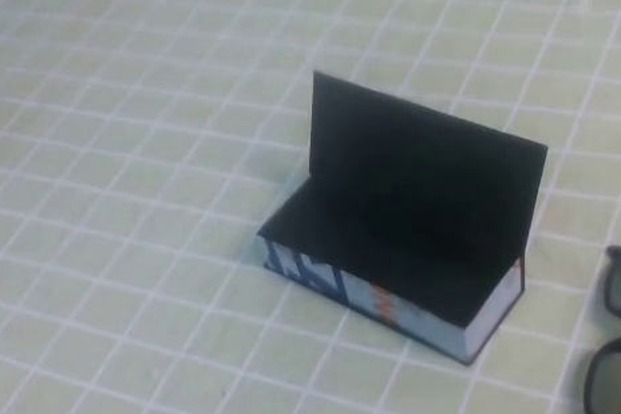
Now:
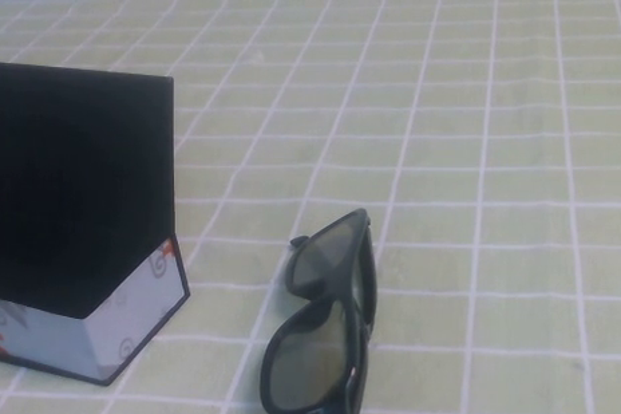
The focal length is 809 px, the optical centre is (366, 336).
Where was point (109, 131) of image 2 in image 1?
[492, 181]
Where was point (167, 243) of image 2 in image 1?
[518, 260]
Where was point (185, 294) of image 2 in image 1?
[521, 290]
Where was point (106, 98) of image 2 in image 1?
[494, 157]
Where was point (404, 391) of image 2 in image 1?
out of view
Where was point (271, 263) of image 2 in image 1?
[589, 266]
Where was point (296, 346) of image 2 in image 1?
[611, 362]
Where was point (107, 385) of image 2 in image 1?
[468, 365]
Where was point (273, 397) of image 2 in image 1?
[593, 406]
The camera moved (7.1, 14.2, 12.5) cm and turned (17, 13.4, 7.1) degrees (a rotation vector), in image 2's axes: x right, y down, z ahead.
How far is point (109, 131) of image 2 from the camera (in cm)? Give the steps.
Match in image 1: (492, 181)
Lens distortion: small
Corrected for the turn = (492, 181) rotated by (-17, -13.4, -7.1) degrees = (295, 422)
Parallax in y = 422 - 131 = 291 px
Pixels from centre = 422 - 336 = 86 px
Depth = (focal length * move down - pixels from centre * move ahead) / parallax = (809 * 14.2 - 86 * 12.5) / 291 = (11487.8 - 1075) / 291 = 10412.8 / 291 = 35.8 cm
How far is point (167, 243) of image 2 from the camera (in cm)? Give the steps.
Match in image 1: (518, 260)
Lens distortion: small
Corrected for the turn = (518, 260) rotated by (-17, -13.4, -7.1) degrees = (331, 496)
Parallax in y = 496 - 243 = 253 px
Pixels from centre = 496 - 336 = 160 px
Depth = (focal length * move down - pixels from centre * move ahead) / parallax = (809 * 14.2 - 160 * 12.5) / 253 = (11487.8 - 2000) / 253 = 9487.8 / 253 = 37.5 cm
